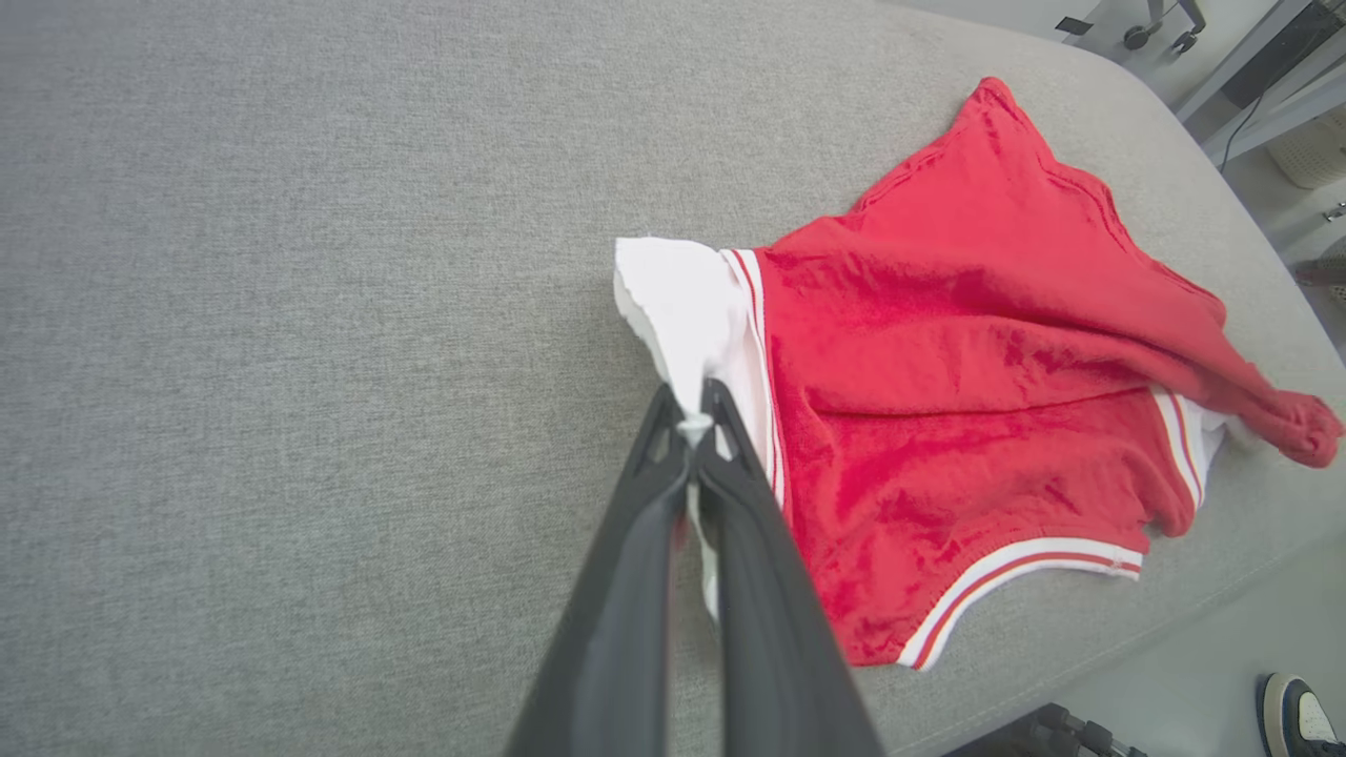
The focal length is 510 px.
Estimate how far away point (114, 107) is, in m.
0.19
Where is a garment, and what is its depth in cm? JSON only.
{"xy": [993, 395], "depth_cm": 24.0}
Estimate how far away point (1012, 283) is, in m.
0.24
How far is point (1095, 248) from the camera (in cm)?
32.6
